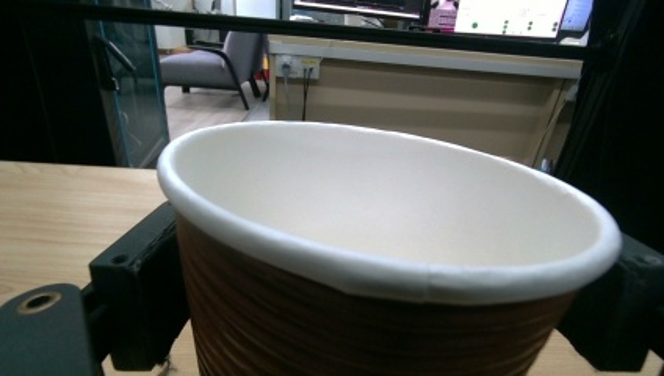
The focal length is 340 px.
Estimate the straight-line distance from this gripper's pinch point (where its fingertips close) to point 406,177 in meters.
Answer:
0.019

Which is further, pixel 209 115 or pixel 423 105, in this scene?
pixel 209 115

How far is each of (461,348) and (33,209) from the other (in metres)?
0.362

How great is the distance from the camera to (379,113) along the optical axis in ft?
4.673

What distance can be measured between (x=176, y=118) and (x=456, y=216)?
9.916 ft

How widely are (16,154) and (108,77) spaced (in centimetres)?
42.1

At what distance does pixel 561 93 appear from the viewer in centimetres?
138.5

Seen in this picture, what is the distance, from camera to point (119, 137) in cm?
142.8

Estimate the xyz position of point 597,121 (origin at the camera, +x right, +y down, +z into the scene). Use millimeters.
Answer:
(824, -205, 1044)

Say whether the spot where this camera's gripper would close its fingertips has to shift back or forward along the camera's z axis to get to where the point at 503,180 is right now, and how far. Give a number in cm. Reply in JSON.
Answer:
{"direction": "back", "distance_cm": 1.8}

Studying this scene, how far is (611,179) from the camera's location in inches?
42.53

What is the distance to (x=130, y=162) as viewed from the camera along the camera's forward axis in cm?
157.0

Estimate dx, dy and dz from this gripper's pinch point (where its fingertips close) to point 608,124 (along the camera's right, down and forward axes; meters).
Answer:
(0.834, -0.198, 0.913)

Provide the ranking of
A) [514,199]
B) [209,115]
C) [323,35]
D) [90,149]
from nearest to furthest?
[514,199]
[323,35]
[90,149]
[209,115]

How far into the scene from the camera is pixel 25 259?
0.233 m

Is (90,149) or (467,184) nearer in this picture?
(467,184)

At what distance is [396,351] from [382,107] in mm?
1429

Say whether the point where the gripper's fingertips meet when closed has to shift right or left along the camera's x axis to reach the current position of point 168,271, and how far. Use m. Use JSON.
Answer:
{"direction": "left", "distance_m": 0.041}

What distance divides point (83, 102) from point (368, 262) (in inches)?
60.74

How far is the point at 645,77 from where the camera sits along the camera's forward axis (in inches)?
37.88

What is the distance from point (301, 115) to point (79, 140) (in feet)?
2.839

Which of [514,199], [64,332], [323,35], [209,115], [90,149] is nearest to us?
[64,332]

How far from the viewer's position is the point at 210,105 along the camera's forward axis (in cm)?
318.2

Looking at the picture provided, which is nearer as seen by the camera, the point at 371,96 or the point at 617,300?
the point at 617,300

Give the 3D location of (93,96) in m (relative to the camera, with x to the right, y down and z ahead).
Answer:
(-0.870, -0.334, 1.237)

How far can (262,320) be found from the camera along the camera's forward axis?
4.8 centimetres

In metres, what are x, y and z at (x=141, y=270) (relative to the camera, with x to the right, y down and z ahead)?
(-0.033, 0.015, 0.059)
